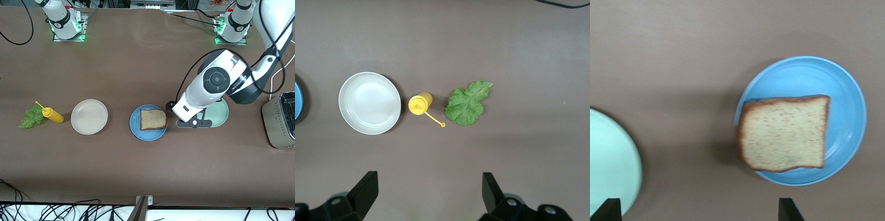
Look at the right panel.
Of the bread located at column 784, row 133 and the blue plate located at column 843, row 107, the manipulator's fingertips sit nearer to the bread.
